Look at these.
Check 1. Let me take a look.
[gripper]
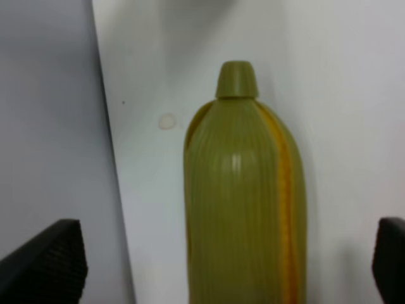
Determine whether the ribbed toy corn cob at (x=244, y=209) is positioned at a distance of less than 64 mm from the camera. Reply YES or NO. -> NO
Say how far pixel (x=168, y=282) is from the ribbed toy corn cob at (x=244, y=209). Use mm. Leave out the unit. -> 98
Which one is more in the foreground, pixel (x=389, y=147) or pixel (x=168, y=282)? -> pixel (x=389, y=147)
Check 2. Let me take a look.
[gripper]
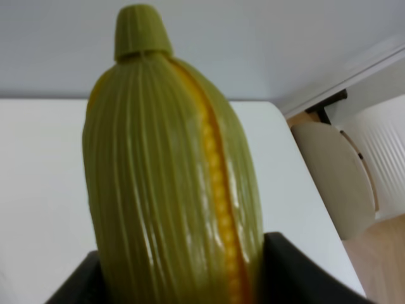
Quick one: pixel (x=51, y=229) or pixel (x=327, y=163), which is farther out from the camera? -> pixel (x=327, y=163)
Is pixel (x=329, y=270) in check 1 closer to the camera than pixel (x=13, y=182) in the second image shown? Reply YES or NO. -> YES
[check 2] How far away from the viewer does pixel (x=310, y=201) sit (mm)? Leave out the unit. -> 462
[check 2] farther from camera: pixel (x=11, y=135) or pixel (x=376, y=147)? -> pixel (x=376, y=147)
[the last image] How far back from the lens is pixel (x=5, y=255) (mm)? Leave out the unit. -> 239
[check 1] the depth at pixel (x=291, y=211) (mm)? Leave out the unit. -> 140
